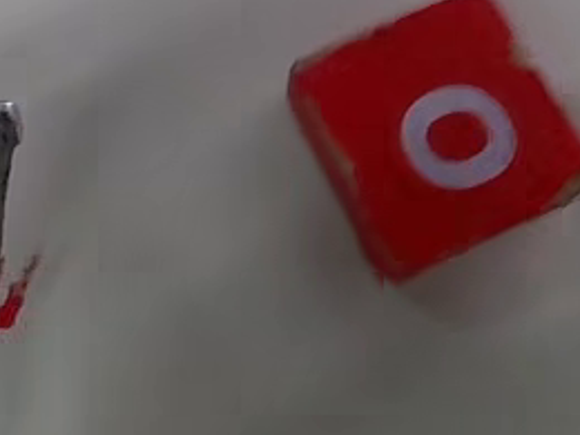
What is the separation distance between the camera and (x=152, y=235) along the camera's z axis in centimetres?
11.1

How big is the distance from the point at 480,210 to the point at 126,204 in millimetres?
43

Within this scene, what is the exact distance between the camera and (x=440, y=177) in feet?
0.329

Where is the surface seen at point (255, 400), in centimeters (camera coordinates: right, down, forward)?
(-0.4, 2.1, 10.6)

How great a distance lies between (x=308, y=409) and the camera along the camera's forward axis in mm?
105

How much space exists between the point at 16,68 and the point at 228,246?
3.7 cm

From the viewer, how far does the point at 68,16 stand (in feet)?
0.386

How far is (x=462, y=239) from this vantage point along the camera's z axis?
99 millimetres

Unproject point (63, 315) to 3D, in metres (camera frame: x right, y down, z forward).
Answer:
(-0.027, 0.012, 0.107)

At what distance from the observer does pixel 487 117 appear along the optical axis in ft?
0.338

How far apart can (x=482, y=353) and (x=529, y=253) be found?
0.014m

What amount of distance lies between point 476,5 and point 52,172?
5.8 cm

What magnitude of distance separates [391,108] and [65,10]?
0.048m

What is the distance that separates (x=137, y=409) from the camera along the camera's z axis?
0.104 meters

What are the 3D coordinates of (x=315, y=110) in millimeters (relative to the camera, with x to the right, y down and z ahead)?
(3, -13, 104)

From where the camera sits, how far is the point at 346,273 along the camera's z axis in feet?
0.365

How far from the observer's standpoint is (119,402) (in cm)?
10.4
